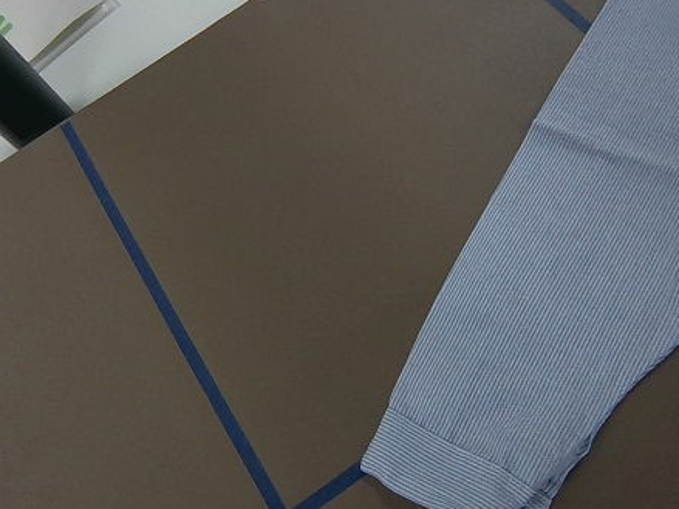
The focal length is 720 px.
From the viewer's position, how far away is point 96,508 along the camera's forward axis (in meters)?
0.51

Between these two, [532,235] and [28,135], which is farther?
[28,135]

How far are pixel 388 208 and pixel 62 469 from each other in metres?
0.31

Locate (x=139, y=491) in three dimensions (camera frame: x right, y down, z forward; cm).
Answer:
(-13.9, 16.5, 50.7)

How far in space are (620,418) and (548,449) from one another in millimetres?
51

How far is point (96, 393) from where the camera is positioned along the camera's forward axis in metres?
0.54

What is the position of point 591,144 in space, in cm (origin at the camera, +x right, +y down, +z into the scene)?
(18.9, -8.3, 54.3)

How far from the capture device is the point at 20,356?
56.3 centimetres

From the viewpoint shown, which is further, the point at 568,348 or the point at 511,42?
the point at 511,42

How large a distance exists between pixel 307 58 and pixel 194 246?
0.19 meters

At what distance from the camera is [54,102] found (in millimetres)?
714

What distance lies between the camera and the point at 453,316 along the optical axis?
51.5cm

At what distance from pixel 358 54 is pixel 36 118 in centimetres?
32.7

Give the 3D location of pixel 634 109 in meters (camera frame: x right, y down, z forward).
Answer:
(0.224, -0.111, 0.547)

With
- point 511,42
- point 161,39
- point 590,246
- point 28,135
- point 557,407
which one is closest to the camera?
point 557,407

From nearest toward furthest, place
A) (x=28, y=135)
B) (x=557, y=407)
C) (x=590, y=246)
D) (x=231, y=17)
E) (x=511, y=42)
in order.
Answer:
(x=557, y=407)
(x=590, y=246)
(x=511, y=42)
(x=231, y=17)
(x=28, y=135)

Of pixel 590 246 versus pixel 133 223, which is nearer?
pixel 590 246

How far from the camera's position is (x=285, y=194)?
0.57 meters

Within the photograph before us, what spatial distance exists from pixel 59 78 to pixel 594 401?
657mm

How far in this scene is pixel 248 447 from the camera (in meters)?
0.51

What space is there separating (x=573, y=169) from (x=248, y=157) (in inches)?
10.11

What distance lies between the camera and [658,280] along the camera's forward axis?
49.8cm

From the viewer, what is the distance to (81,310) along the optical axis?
1.866ft
